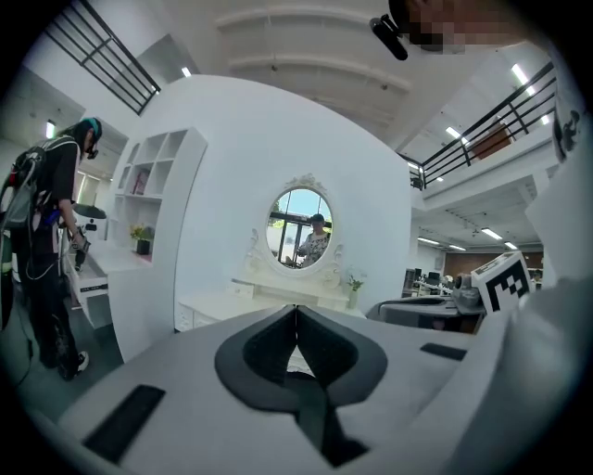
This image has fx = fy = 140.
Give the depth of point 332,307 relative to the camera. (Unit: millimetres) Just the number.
804

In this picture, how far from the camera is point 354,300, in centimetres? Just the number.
86.5

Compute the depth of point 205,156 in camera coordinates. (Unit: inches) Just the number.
42.2

